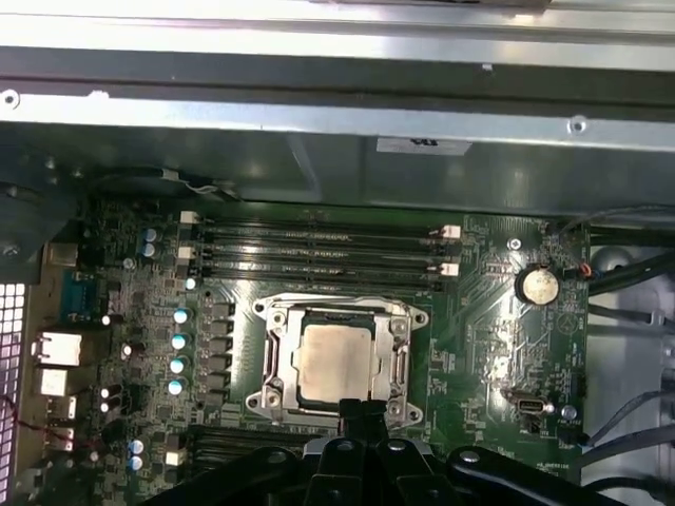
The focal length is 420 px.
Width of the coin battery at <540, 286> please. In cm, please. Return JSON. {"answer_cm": 2.4}
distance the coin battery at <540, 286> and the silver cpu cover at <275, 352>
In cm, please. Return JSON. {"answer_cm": 15.5}
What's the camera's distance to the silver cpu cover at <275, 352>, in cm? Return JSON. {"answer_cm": 24.1}
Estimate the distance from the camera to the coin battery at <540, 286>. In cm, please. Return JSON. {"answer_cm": 23.5}
